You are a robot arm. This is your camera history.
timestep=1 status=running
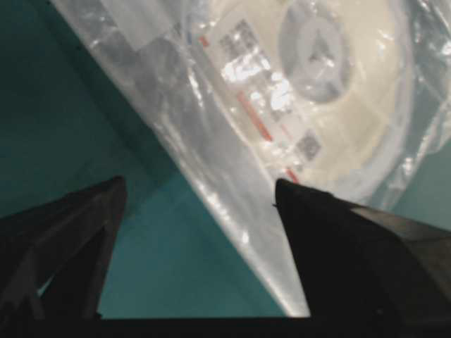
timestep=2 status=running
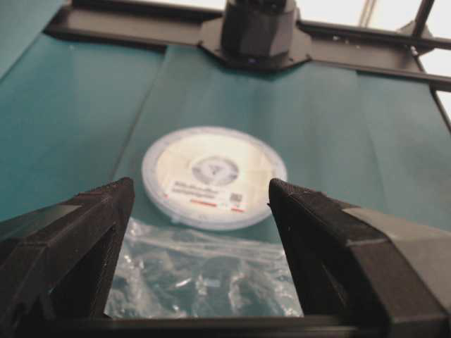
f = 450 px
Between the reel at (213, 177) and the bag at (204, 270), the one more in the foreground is the bag.
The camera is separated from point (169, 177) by 52cm.
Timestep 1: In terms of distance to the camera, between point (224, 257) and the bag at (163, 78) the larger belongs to point (224, 257).
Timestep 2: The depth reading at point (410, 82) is 75cm.
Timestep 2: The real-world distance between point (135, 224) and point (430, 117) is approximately 48cm.
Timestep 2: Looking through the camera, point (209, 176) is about 53cm away.
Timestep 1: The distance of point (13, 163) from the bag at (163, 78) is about 7cm.
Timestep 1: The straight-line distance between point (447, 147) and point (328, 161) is 16cm.
